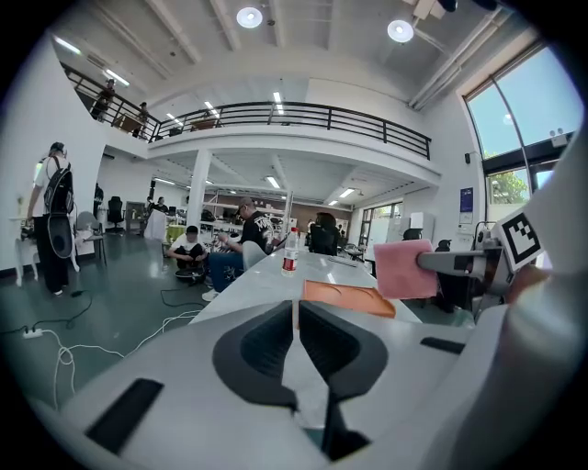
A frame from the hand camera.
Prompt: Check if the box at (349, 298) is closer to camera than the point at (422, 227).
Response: yes

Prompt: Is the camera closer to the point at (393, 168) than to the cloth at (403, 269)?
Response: no

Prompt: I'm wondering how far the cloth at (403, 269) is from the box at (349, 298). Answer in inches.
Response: around 7.6 inches

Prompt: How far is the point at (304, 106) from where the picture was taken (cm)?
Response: around 248.8 centimetres

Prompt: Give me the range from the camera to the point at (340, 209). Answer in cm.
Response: around 566.3 centimetres

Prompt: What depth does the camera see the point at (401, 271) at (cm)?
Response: around 19.9 centimetres

